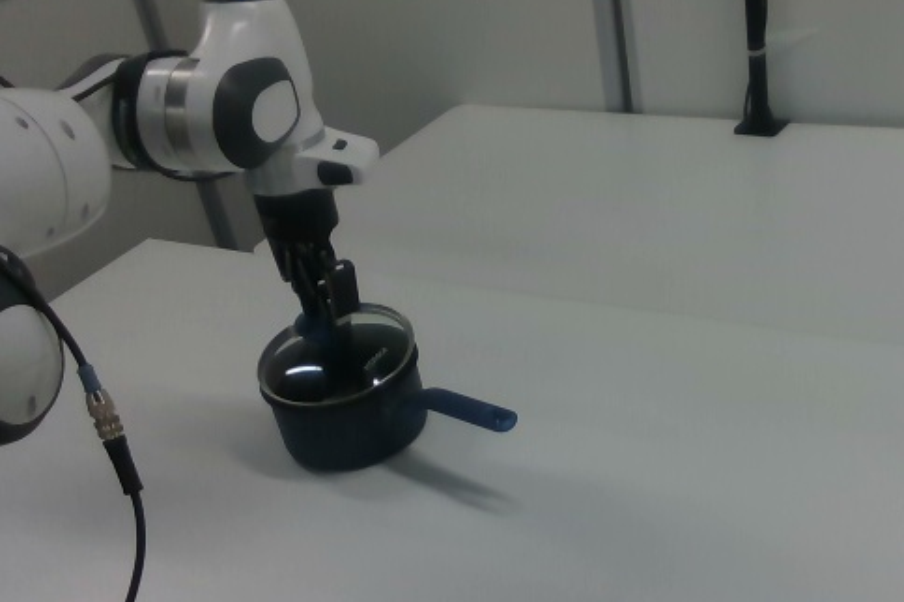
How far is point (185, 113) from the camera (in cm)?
94.4
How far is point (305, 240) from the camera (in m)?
1.115
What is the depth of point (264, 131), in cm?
97.4
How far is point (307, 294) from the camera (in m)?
1.214
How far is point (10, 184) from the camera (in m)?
0.700
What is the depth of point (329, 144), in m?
1.082
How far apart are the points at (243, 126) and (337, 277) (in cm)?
20.4
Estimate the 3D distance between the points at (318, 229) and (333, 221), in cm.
2.1
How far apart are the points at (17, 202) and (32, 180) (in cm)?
1.9
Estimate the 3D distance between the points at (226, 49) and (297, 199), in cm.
17.1
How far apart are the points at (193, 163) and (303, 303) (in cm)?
26.4
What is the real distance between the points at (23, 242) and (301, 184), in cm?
37.2
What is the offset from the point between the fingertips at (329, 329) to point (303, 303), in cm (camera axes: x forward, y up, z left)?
0.1, 2.8, 2.8
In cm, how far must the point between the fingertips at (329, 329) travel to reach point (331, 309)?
7.2
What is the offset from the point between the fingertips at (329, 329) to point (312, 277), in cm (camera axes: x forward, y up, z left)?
-6.9, 5.1, 0.1
